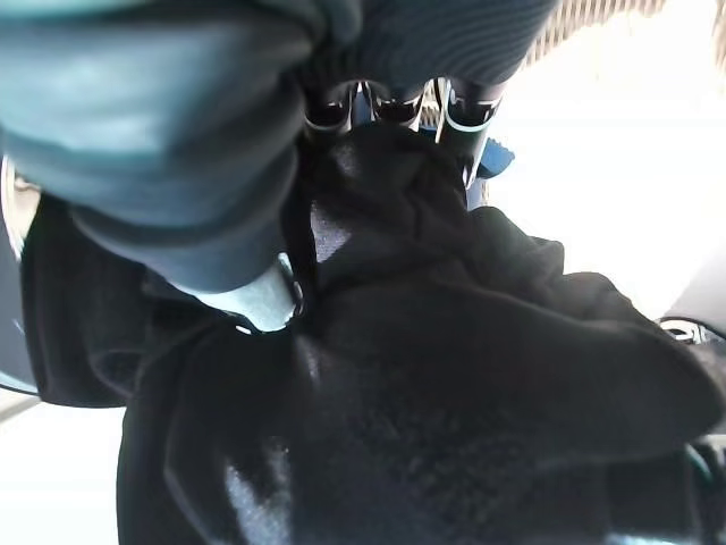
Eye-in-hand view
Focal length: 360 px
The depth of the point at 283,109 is 45 millimetres.
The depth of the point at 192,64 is 34 millimetres.
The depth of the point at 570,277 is 88 millimetres.
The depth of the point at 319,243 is 86 millimetres.
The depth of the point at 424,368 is 63 millimetres.
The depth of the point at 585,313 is 80 millimetres.
